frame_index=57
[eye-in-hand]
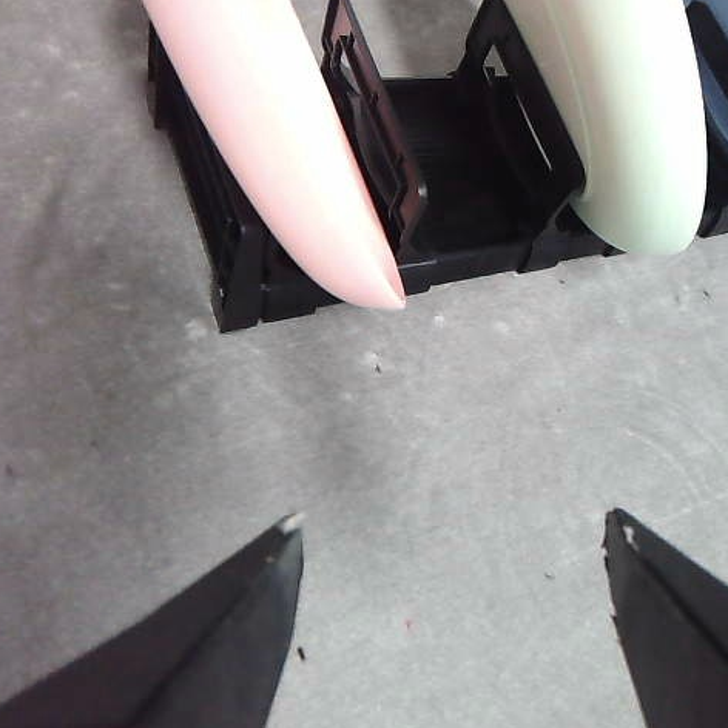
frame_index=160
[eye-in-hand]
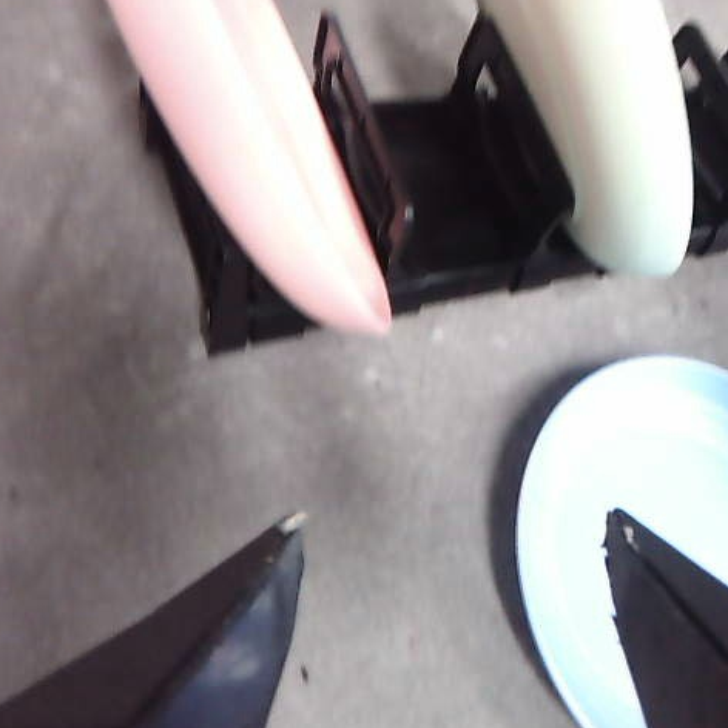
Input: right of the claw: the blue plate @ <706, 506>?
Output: yes
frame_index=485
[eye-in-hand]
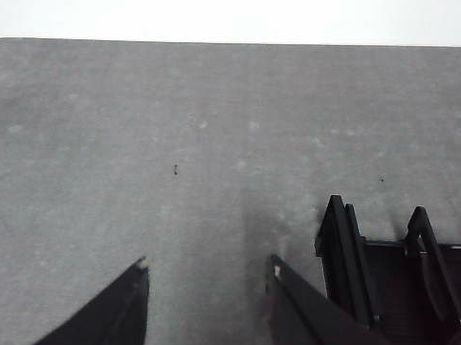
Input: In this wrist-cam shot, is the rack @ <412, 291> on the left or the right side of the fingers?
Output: right
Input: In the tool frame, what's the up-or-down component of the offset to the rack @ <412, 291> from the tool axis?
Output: down: 6.9 inches
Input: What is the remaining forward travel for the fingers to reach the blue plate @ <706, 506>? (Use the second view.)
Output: roughly 8.5 inches
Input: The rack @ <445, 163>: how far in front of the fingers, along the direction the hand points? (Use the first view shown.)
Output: roughly 11.2 inches
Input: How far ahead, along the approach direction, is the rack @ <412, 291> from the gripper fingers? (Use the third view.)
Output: roughly 9.0 inches
